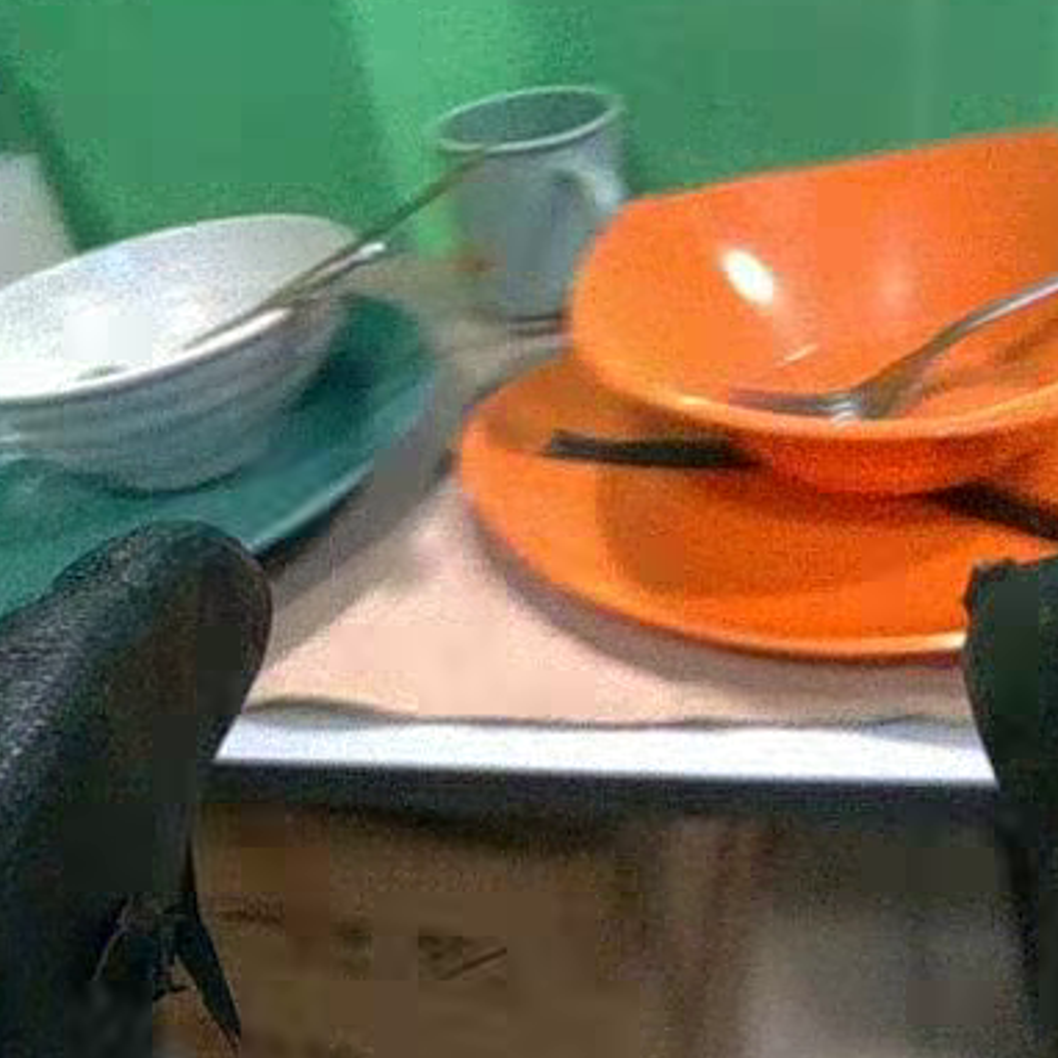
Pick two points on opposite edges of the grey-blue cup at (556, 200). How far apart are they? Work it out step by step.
Actual size: about 7.3 cm
Edge pixels: (450, 220), (627, 187)
Size in the image = sqrt((627 - 450)^2 + (220 - 187)^2) = 180 px
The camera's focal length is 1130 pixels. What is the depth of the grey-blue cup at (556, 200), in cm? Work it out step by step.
Depth = focal length * actual size / size in the image = 1130 * 7.3 / 180 = 45.8 cm
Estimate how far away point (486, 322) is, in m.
0.47
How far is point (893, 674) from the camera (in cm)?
25.8
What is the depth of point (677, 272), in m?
0.37
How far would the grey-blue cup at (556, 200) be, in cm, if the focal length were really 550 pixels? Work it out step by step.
Depth = focal length * actual size / size in the image = 550 * 7.3 / 180 = 22.3 cm
